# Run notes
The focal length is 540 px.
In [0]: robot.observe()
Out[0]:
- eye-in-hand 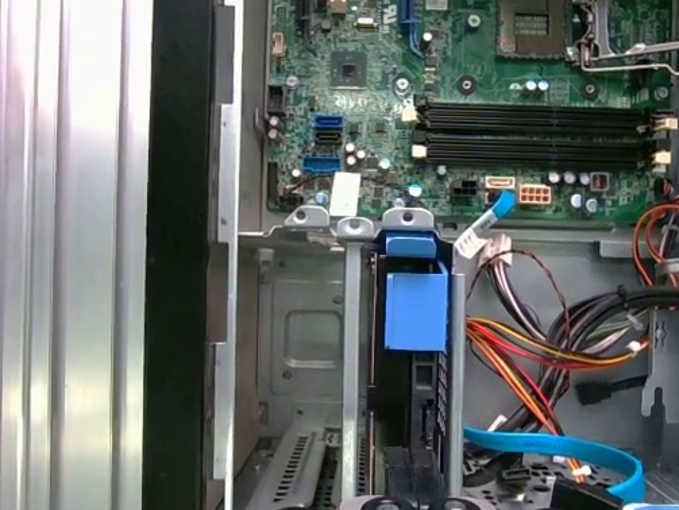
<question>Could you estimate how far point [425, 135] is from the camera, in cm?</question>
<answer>31.4</answer>
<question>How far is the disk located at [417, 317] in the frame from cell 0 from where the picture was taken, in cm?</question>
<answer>17.9</answer>
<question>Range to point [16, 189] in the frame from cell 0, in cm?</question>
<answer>35.4</answer>
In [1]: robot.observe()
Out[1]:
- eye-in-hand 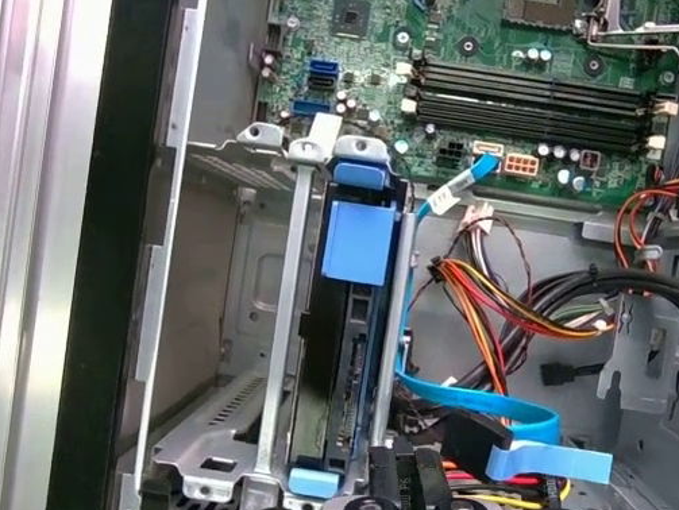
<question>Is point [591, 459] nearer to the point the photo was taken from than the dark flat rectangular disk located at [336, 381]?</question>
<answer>Yes</answer>
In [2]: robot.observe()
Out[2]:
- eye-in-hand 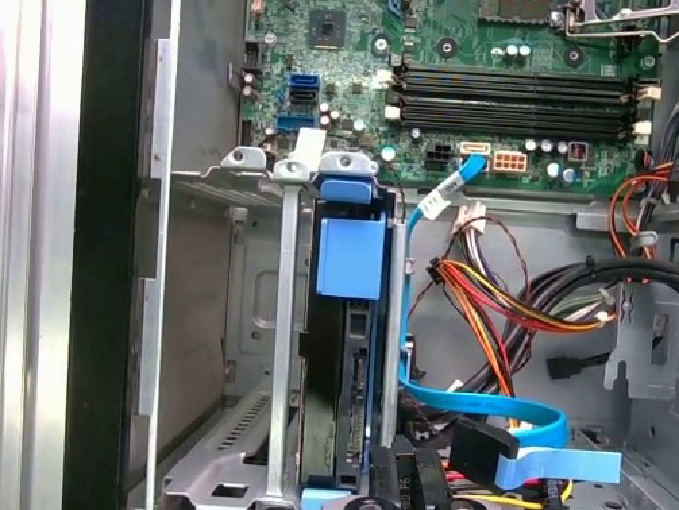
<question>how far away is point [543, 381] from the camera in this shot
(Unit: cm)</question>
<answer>32.4</answer>
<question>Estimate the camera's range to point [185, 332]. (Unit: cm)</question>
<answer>26.2</answer>
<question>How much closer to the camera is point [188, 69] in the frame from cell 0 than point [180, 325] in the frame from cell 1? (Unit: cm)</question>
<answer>8.5</answer>
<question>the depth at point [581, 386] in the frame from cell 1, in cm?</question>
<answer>32.2</answer>
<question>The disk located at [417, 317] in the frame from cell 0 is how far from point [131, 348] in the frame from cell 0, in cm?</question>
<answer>23.6</answer>
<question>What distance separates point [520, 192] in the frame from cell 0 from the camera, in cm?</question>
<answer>30.4</answer>
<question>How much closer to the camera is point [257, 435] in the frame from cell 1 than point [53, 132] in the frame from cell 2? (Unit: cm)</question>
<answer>12.3</answer>
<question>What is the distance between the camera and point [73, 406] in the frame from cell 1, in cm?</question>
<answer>17.2</answer>
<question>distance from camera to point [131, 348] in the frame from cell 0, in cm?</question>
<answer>34.9</answer>
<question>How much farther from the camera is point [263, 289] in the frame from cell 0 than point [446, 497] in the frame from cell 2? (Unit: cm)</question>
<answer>21.9</answer>
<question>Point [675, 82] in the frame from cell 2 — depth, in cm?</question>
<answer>30.9</answer>
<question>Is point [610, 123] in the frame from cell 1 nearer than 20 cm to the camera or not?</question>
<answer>No</answer>
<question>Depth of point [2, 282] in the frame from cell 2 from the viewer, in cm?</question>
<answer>35.8</answer>
